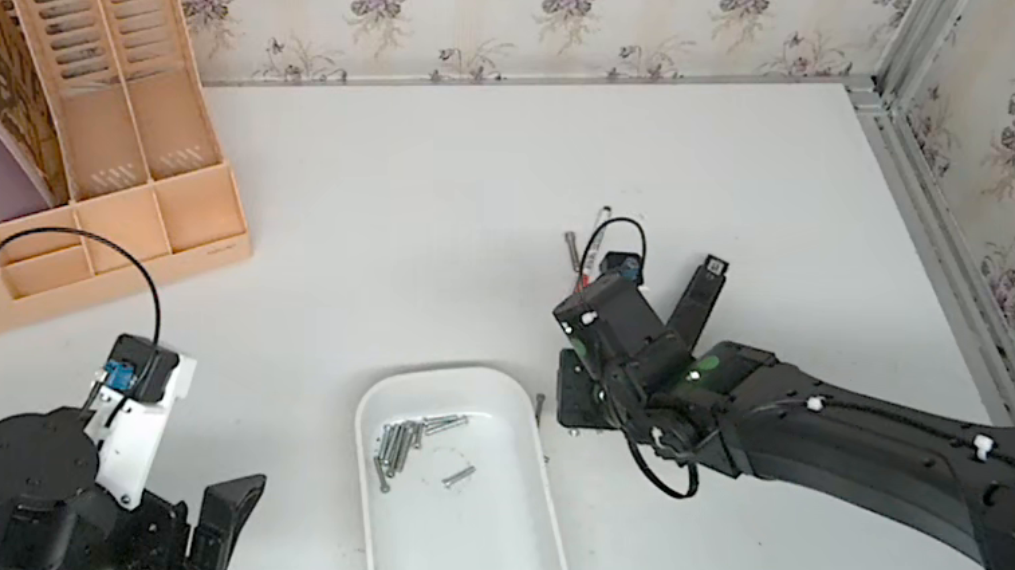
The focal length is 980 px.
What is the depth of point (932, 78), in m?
1.215
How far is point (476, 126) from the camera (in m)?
1.250
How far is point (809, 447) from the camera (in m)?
0.569
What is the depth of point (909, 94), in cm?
126.0
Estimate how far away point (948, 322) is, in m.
1.015
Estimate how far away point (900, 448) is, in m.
0.528
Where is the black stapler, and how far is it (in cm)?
(693, 309), 99.7 cm
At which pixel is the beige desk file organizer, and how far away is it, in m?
(75, 12), 1.112 m
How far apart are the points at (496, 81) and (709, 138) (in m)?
0.275
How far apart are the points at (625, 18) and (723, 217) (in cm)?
27.5
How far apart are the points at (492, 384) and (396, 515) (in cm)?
14.6
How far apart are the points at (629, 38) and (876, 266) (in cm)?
39.2
